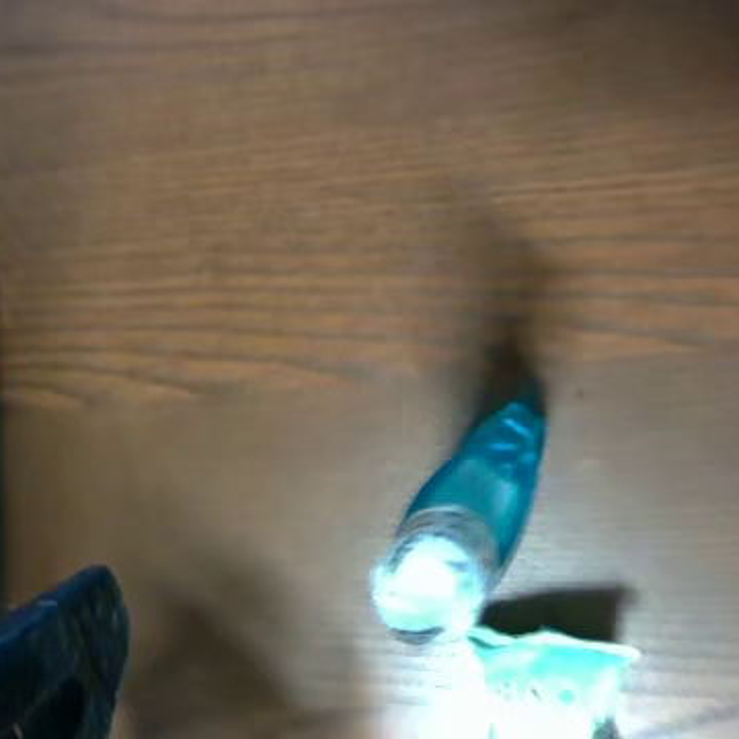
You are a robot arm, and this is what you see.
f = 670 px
With x increasing rightward in the image, would sorting the list [the bottle @ 440,567, the packet @ 555,676] by descending x leave it unchanged? no
If a sheet slid horizontally across the camera's lens and covered the bottle @ 440,567 before the packet @ 555,676, which side did it come in from, left or right? left
Would a student be correct in claiming the camera is closer to the bottle @ 440,567 than to the packet @ 555,676? yes
If depth keying removed only the more distant of the bottle @ 440,567 and the packet @ 555,676, would the packet @ 555,676 disappear from the picture? yes
